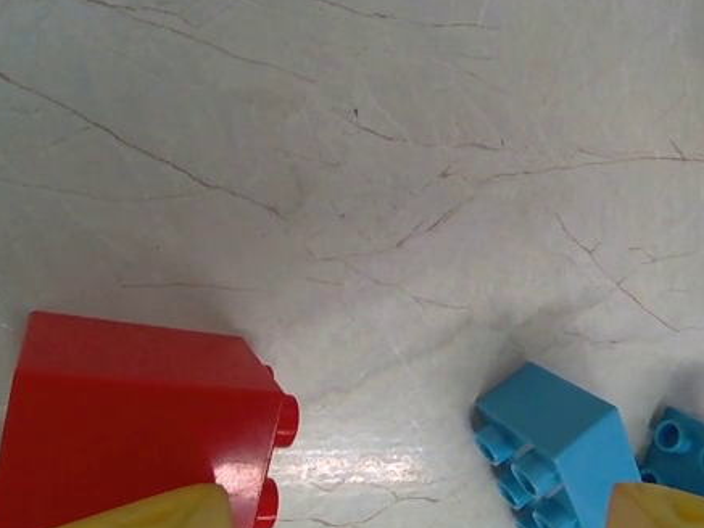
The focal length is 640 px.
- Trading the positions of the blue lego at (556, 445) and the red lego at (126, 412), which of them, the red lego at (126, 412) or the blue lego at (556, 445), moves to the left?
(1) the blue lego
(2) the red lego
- 1
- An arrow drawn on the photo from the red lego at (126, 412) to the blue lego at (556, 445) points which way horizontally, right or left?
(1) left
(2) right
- 2
